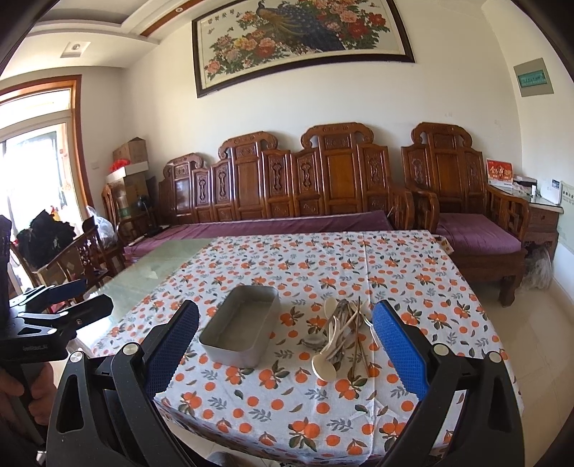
Operator: For the surface at [353, 75] and the empty grey metal tray at [242, 325], how much farther from the camera is the first in mm?
Robot: 727
Operator: Estimate the distance from the camera to the surface at [422, 213]. I need it in mm.
Robot: 1014
Operator: Work out how far the surface at [204, 402] is from the camera's viewpoint. I need it in mm.
Robot: 295
Operator: Please identify which of the surface at [305, 395] and the surface at [184, 194] is nearest the camera.
Robot: surface at [305, 395]
